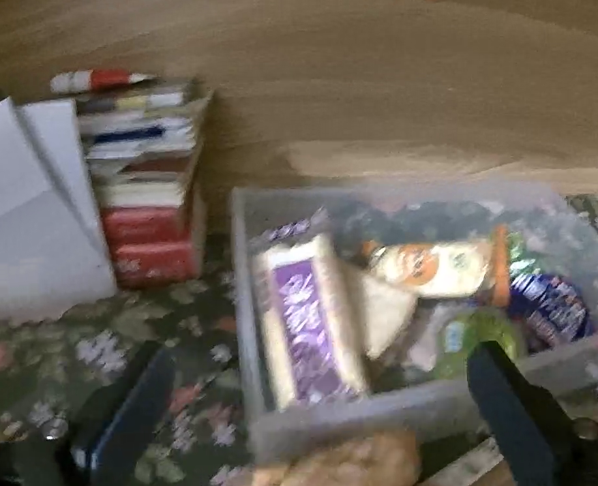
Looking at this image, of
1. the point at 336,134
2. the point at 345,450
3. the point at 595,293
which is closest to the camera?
the point at 345,450

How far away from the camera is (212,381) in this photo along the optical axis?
0.22 m

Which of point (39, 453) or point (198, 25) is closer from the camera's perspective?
point (39, 453)

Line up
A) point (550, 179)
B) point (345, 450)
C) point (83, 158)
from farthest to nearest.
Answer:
point (550, 179) → point (83, 158) → point (345, 450)

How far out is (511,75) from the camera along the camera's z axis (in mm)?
313

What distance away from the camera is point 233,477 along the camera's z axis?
0.18 metres

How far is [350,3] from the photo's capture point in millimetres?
267

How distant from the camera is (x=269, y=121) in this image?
324mm

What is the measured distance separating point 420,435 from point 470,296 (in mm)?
91

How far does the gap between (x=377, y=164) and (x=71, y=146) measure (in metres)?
0.26

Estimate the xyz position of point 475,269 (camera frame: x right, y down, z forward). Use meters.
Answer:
(0.108, 0.017, 0.228)

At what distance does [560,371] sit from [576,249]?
123 mm

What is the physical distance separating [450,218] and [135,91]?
0.27m

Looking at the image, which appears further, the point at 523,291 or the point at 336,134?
the point at 336,134

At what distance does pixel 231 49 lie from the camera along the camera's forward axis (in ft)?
0.92

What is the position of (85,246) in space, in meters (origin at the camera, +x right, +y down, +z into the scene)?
(-0.138, 0.003, 0.232)

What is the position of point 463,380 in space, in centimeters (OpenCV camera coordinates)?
(6.8, 5.8, 15.2)

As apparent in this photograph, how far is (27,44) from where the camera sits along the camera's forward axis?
0.797 feet

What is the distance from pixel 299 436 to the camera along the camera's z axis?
0.14m

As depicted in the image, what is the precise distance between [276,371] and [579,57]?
0.40m

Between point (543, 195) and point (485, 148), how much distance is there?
0.10m

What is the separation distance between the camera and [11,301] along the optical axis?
21.9 centimetres
